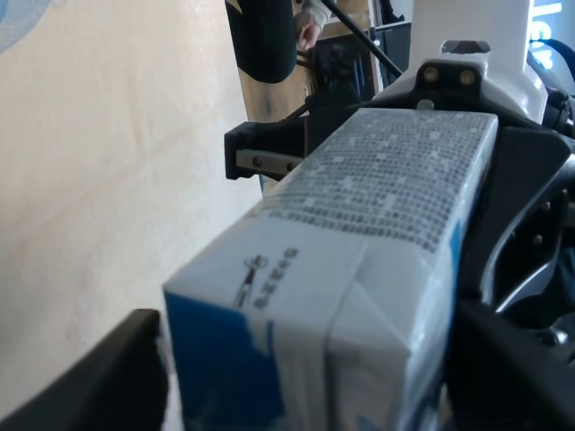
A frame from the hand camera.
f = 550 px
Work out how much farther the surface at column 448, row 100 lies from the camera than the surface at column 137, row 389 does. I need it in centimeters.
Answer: Depth difference is 7.0cm.
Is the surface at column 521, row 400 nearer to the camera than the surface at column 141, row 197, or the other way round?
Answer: The surface at column 521, row 400 is nearer the lens.
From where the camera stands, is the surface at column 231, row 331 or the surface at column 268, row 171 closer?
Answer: It's the surface at column 231, row 331.
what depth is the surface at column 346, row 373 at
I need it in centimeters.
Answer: That's 8.2cm.
